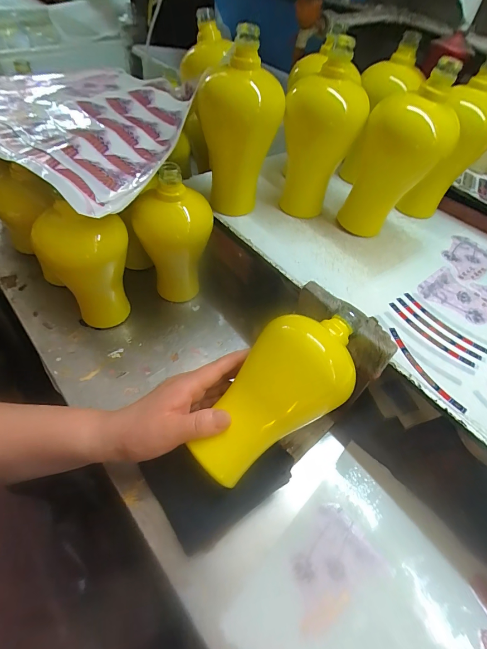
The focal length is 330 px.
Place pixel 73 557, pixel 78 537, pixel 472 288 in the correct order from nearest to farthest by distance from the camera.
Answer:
pixel 73 557 < pixel 78 537 < pixel 472 288

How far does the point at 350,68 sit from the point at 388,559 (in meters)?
0.544

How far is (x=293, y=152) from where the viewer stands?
1.483 ft

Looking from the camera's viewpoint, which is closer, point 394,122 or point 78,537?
point 78,537

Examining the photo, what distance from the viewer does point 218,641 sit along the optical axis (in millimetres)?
297

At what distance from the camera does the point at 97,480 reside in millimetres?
431

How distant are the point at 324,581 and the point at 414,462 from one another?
0.626 feet

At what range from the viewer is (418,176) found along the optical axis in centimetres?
42.2

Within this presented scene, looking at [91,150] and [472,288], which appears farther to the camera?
[472,288]

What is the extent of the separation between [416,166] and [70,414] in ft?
1.610

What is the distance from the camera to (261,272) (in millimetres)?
499

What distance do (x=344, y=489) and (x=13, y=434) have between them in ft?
1.165

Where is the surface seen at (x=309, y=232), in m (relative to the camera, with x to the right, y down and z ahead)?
(0.100, -0.139, 0.497)

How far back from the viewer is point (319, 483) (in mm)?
390

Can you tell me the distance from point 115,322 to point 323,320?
312mm

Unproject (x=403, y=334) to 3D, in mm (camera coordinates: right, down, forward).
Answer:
(186, 11, 382)

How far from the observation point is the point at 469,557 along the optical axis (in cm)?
36.2

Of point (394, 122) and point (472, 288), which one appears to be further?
point (472, 288)

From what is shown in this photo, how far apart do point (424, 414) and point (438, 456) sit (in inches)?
2.10

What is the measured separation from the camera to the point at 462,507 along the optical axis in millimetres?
396

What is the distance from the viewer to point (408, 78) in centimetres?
49.0

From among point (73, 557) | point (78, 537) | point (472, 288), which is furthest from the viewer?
point (472, 288)

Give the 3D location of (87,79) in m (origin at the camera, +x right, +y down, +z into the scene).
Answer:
(-0.230, -0.362, 0.486)
